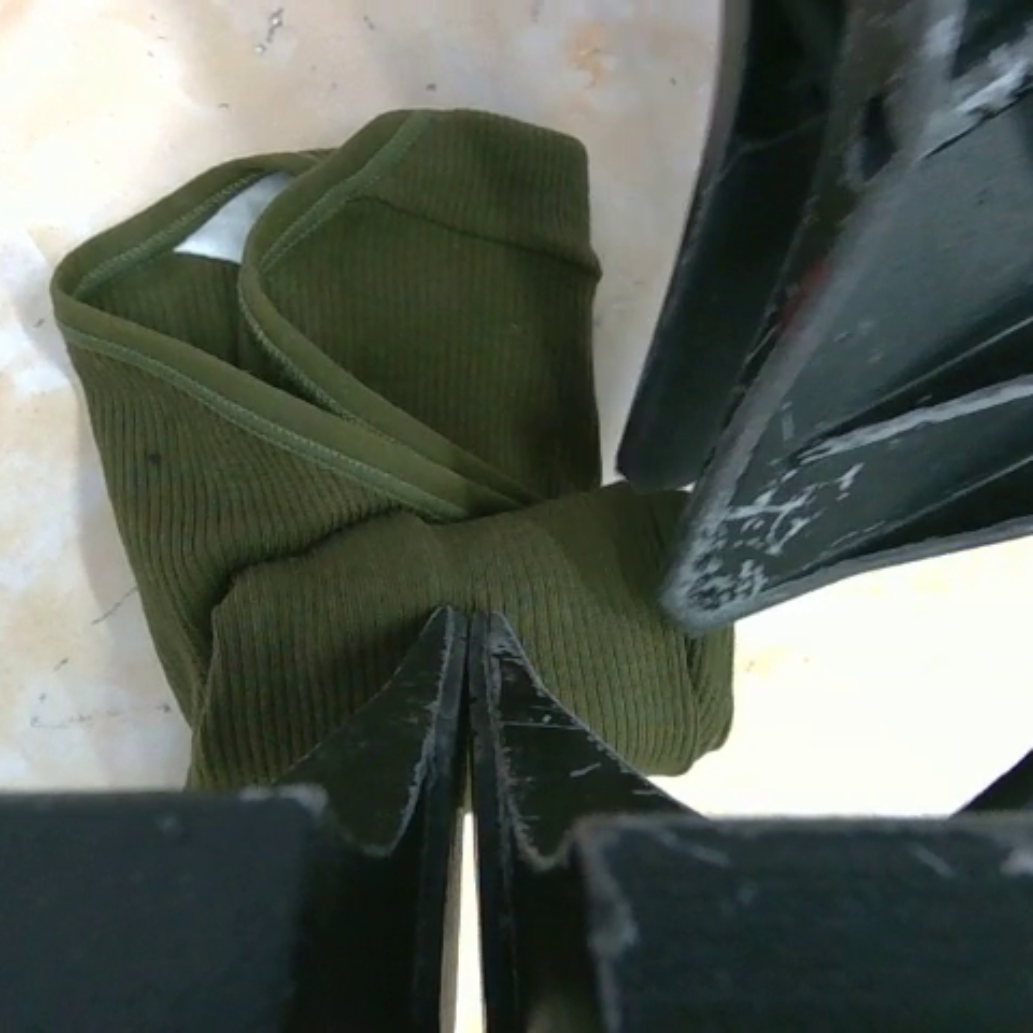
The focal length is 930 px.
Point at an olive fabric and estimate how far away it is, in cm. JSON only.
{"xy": [338, 386], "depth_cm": 16.1}
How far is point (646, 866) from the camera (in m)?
0.032
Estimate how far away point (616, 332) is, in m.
0.208
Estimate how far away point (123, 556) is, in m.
0.165
